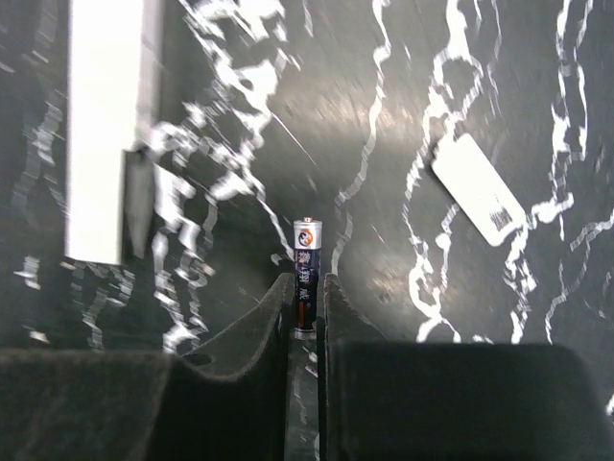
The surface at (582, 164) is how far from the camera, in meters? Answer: 0.21 meters
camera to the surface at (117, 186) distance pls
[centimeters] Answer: 18 centimeters
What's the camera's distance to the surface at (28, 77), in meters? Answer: 0.20 meters
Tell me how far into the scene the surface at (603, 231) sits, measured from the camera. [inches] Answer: 8 inches
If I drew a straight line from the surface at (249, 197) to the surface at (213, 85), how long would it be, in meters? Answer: 0.06 meters
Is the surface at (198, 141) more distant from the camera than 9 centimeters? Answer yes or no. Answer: yes
